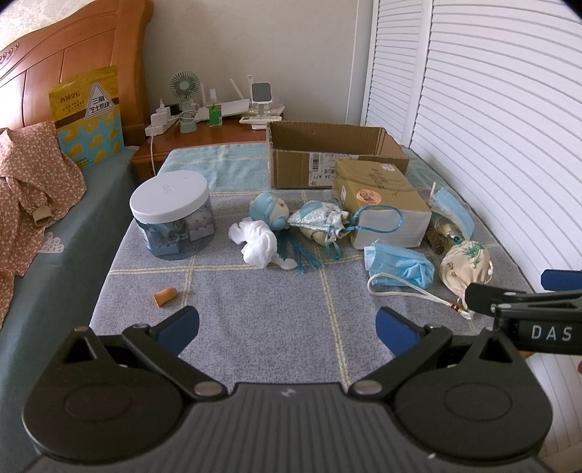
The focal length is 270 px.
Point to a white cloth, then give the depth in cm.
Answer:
[256, 242], 27.5 cm

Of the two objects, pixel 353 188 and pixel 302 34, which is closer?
pixel 353 188

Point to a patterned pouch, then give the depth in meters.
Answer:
(320,218), 0.299 meters

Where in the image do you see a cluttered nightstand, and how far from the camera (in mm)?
(204,127), 834 mm

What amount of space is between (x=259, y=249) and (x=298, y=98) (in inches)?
37.47

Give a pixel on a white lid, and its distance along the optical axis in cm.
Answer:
(171, 215), 26.8 cm

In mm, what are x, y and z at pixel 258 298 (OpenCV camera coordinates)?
(-30, 56, 271)

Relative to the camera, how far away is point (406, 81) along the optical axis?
2.096 ft

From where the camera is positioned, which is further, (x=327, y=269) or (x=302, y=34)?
(x=302, y=34)

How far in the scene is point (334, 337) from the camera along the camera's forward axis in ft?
0.781

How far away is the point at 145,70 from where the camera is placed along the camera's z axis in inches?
31.96

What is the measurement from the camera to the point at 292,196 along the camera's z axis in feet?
1.348

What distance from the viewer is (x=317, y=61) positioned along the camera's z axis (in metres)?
0.901

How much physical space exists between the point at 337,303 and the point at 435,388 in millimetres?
216

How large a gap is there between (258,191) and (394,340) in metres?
0.348

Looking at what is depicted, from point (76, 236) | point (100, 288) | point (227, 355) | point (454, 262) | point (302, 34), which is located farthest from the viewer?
point (302, 34)

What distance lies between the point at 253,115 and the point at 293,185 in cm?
62.3

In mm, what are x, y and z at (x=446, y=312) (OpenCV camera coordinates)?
(174, 75, 253)

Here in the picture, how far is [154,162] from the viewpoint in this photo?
0.693 meters

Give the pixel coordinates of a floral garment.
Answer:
(26, 189)

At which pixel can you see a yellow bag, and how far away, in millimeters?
(87, 116), 599 millimeters

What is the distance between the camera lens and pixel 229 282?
285 mm

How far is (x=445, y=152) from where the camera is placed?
1.628 ft
